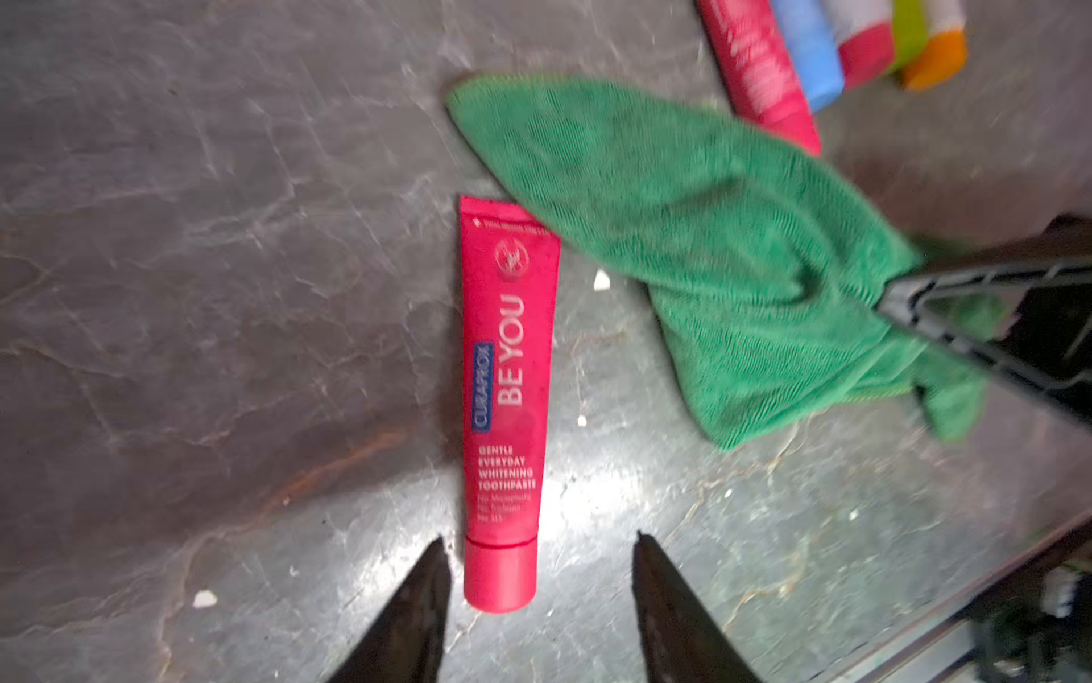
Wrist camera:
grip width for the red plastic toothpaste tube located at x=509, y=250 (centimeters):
3.4
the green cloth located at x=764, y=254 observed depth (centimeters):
15.7
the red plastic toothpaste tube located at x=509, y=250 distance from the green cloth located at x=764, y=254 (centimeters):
10.5
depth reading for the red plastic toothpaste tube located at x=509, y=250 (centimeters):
16.0
